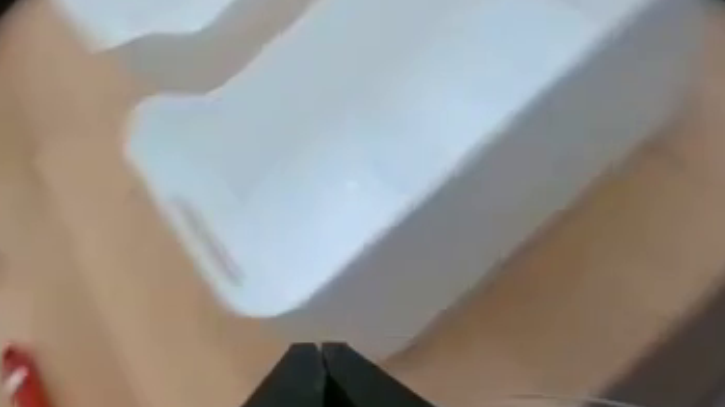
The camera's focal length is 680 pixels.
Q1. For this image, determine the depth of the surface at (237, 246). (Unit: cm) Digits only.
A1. 23.2

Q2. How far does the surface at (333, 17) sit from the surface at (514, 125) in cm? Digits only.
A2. 12.4

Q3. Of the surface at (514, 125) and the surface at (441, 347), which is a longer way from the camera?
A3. surface at (441, 347)

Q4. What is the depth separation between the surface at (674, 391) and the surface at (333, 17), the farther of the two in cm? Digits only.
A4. 7.4

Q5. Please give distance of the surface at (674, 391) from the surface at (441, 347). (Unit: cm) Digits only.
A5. 7.9

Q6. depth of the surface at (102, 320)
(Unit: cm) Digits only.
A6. 34.7

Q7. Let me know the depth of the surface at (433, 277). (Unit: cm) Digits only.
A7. 24.5

